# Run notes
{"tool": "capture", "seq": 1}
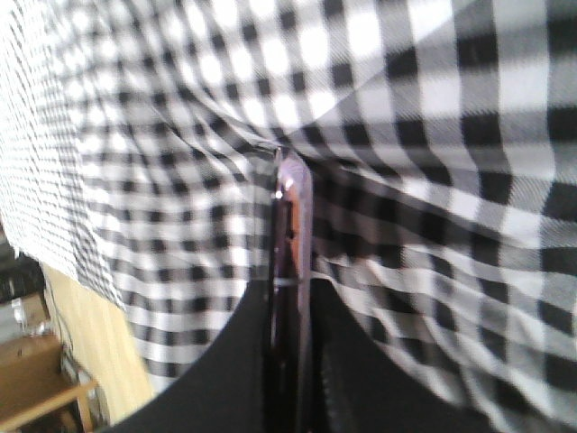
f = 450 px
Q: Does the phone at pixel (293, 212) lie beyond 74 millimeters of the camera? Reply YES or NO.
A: YES
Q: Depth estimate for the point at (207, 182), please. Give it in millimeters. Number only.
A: 272
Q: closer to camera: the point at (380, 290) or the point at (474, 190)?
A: point at (474, 190)
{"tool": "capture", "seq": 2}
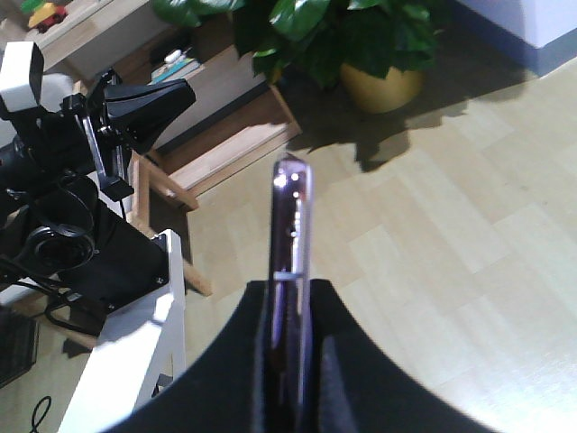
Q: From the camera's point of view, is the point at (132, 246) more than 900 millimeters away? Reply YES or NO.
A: NO
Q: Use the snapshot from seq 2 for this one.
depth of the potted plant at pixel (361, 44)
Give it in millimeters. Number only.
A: 1329
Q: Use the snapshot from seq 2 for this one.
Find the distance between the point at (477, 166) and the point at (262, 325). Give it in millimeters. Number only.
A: 1448
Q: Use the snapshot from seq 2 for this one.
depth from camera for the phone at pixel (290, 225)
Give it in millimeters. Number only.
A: 96
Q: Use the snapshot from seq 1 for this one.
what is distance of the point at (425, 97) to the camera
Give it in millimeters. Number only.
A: 127
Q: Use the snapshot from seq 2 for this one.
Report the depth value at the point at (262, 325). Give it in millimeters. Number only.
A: 90
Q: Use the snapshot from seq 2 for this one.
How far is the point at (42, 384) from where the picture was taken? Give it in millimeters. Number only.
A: 1661
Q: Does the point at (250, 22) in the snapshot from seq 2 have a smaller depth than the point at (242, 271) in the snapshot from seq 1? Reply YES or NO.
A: NO
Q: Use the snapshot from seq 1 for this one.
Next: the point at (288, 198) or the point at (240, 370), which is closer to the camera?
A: point at (240, 370)
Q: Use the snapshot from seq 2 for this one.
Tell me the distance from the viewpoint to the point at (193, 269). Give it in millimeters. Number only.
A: 1532
